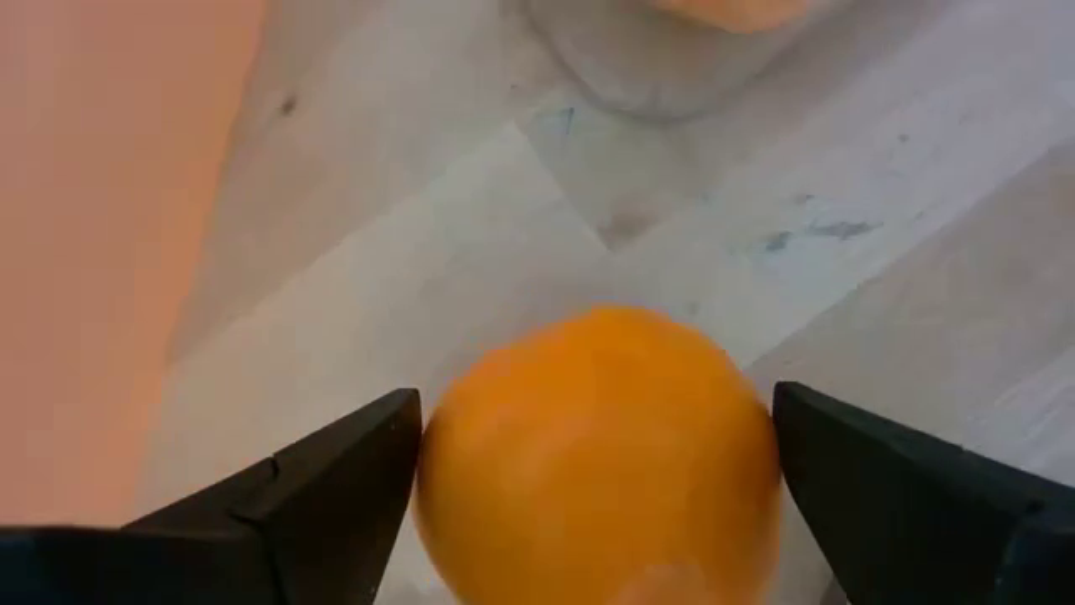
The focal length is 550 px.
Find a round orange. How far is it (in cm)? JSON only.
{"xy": [598, 454], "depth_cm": 8.7}
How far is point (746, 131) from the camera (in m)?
0.14
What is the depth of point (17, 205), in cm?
13.3
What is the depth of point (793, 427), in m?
0.10
